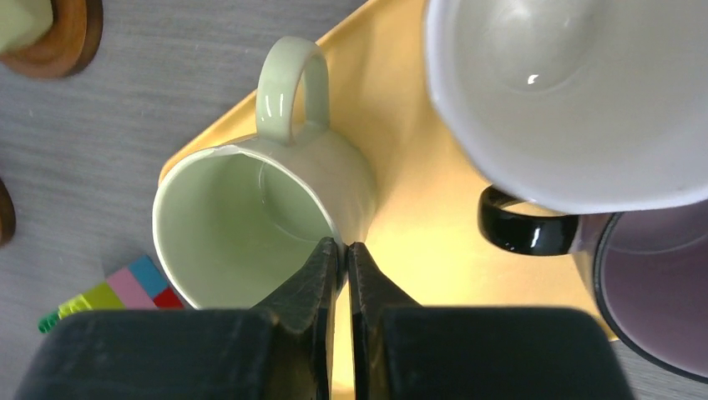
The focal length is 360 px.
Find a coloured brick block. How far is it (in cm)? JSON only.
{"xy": [144, 270], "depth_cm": 28.5}
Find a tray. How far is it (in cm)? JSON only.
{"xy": [433, 254], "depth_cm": 22.2}
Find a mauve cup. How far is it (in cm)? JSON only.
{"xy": [638, 250], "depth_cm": 18.1}
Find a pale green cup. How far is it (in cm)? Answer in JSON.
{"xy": [274, 191], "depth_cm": 19.9}
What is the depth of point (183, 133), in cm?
24.2
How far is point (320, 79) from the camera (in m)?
0.167
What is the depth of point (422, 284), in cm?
23.2
